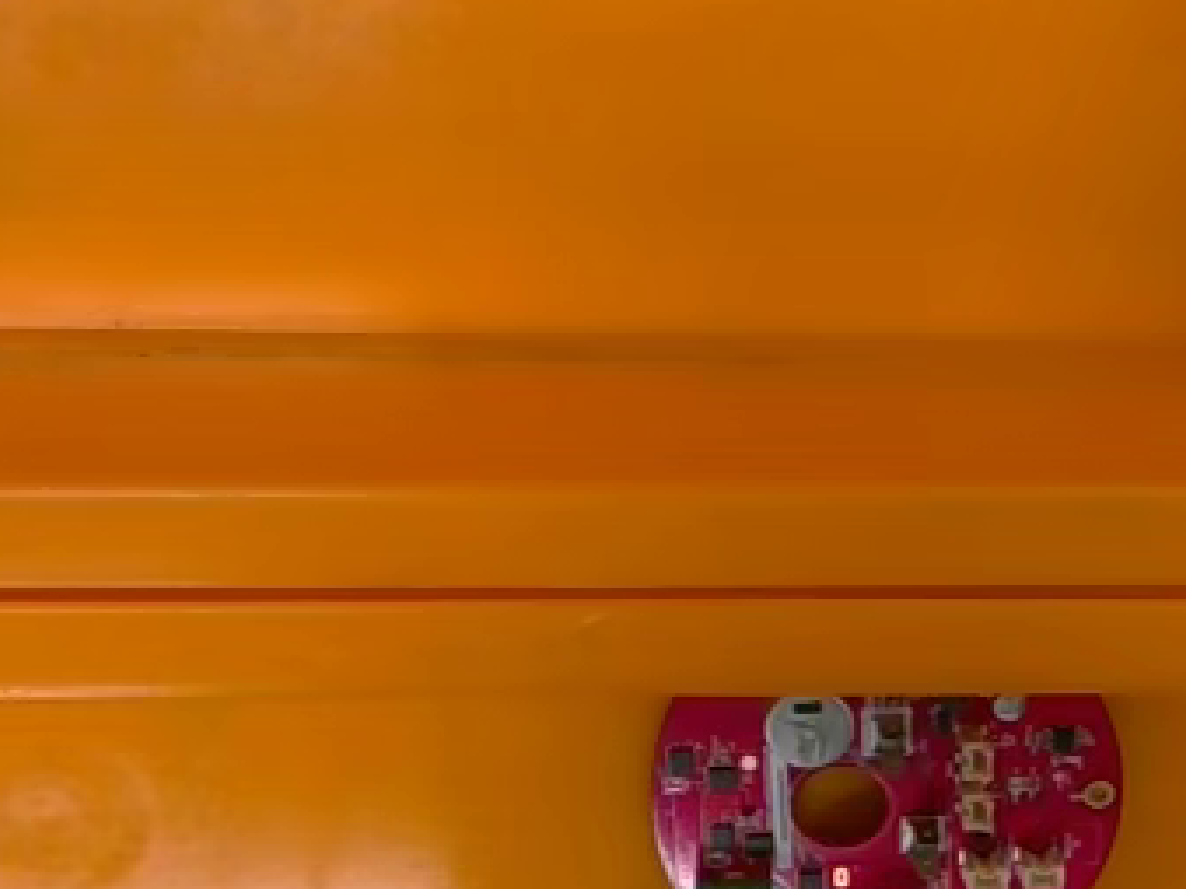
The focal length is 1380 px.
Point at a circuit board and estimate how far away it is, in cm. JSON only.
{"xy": [771, 834], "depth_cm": 27.6}
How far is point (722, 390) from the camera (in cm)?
22.6
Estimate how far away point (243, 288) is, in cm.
23.5
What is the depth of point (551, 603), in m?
0.190
